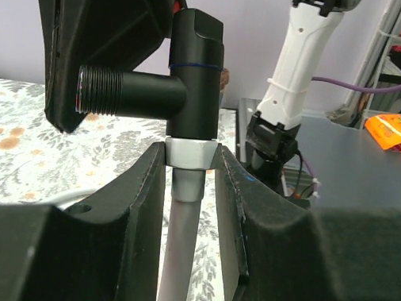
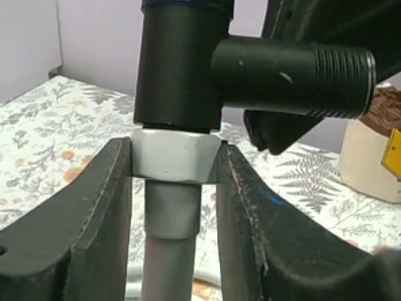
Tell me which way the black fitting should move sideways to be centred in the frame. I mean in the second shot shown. left
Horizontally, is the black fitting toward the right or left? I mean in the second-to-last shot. left
